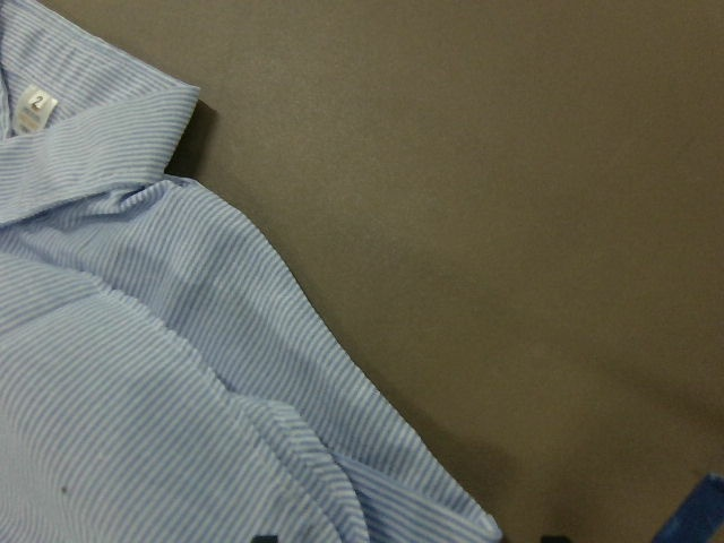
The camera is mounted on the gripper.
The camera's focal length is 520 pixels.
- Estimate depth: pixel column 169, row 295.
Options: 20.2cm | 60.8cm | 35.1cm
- 20.2cm
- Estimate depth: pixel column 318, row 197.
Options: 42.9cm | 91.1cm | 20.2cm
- 20.2cm
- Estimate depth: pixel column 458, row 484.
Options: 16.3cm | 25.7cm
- 16.3cm
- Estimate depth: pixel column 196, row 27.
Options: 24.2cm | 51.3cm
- 24.2cm
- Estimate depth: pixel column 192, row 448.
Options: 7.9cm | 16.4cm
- 16.4cm
